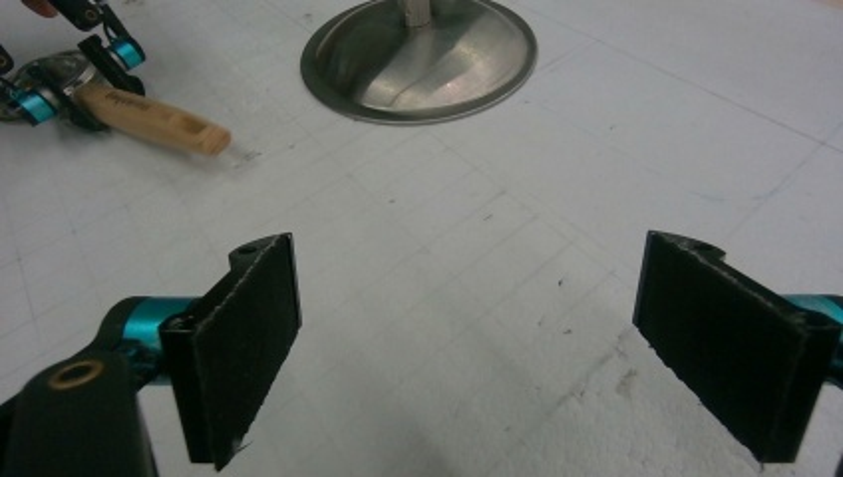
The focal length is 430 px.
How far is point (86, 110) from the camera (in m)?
0.237
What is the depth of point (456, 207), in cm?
19.3
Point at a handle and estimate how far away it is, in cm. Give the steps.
Pixel: (150, 120)
Opposite edges: (145, 139), (157, 101)
Span in the image = sqrt((157 - 145)^2 + (139 - 101)^2) = 40 px
Real span ≈ 2.1 cm
Distance = focal length * real span / span in the image = 430 * 2.1 / 40 = 22.6 cm
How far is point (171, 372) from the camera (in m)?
0.064
